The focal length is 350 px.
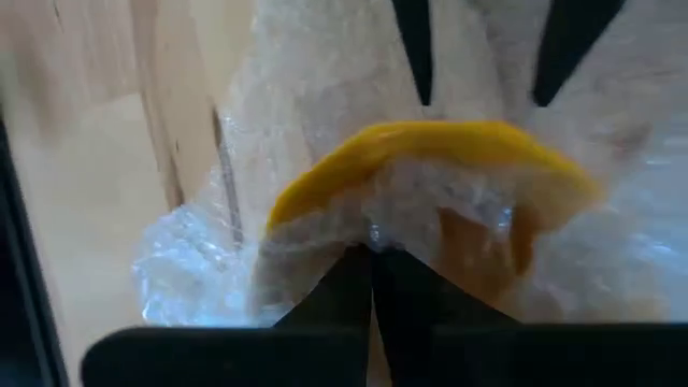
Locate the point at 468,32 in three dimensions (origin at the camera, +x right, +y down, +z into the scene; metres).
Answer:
(0.058, -0.075, 0.160)

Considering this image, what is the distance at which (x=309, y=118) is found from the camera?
0.175 meters

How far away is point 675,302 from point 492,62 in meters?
0.130

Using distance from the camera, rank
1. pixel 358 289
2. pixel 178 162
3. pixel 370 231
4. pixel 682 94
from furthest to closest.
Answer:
pixel 178 162 > pixel 682 94 > pixel 370 231 > pixel 358 289

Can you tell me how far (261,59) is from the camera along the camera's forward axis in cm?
17.9

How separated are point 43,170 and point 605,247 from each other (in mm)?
301

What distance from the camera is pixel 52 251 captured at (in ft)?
0.682

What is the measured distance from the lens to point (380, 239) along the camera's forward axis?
0.098 meters

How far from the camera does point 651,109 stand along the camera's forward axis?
0.485 feet

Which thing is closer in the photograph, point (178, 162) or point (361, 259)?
point (361, 259)

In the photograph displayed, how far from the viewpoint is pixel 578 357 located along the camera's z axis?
35 millimetres

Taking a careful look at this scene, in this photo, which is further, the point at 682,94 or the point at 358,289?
the point at 682,94

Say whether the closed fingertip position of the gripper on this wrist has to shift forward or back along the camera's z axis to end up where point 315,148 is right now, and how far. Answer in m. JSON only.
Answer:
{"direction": "forward", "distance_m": 0.066}

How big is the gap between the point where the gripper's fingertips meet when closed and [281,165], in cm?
8.8

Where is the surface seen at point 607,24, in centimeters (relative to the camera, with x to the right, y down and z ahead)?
(7.7, -4.9, 10.0)

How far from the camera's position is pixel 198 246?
0.190 m

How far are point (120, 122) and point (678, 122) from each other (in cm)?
27.2

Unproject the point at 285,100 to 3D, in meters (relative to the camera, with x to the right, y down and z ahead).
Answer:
(-0.029, -0.048, 0.177)

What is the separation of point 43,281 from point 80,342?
4.4 centimetres

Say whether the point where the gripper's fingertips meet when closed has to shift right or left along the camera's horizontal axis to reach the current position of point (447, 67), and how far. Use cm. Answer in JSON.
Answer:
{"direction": "right", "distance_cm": 3.9}

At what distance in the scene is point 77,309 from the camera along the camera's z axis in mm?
207

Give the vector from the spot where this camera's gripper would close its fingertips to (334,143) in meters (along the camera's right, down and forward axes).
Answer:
(-0.014, -0.044, 0.064)

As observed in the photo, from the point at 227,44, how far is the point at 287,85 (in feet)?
0.132

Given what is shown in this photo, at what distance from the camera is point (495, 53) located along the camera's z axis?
158mm

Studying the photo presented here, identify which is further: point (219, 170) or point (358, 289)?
point (219, 170)

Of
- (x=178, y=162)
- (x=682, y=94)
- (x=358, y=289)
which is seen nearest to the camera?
(x=358, y=289)

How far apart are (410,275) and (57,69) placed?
0.238 meters
